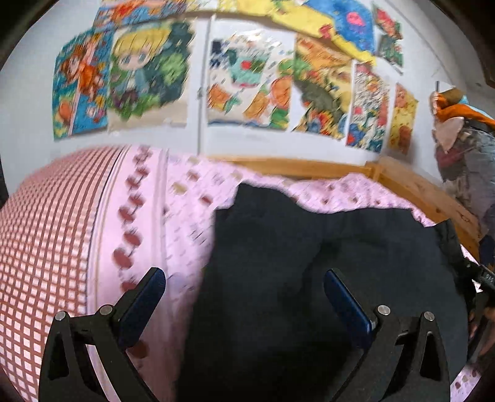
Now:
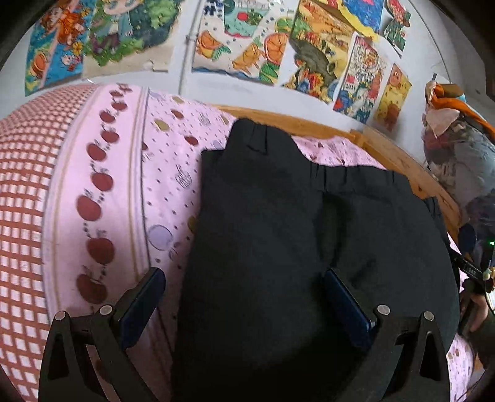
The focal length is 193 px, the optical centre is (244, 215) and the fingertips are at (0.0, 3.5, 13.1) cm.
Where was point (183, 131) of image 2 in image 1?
[199, 192]
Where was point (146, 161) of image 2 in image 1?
[167, 222]
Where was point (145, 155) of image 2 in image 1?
[166, 216]
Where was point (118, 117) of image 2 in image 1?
[141, 183]
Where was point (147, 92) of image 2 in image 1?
[166, 156]
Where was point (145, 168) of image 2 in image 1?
[166, 228]
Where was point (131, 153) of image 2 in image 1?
[154, 215]
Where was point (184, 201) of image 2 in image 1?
[199, 253]
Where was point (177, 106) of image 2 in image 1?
[193, 167]
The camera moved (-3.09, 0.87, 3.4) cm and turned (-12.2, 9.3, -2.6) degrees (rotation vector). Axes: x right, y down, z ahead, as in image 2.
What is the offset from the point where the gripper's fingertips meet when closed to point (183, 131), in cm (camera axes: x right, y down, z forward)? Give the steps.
In image 1: (199, 192)
Lens distortion: too large to triangulate
Depth ≈ 20.7 cm
Right of the camera ≈ -7.3 cm
Down from the camera ≈ -10.1 cm
Offset = (right, down, depth) − fingertips = (-7.3, -10.1, 20.7) − (0.0, 3.5, 13.1) = (-7.3, -13.6, 7.6) cm
If I closed now, would that point be between the fingertips? no
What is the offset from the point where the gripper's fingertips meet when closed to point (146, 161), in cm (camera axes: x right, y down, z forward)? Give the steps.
In image 1: (167, 222)
Lens distortion: too large to triangulate
Depth ≈ 14.8 cm
Right of the camera ≈ -8.6 cm
Down from the camera ≈ -4.7 cm
Offset = (right, down, depth) − fingertips = (-8.6, -4.7, 14.8) − (0.0, 3.5, 13.1) = (-8.6, -8.2, 1.7) cm
If I closed now, would that point be between the fingertips? no
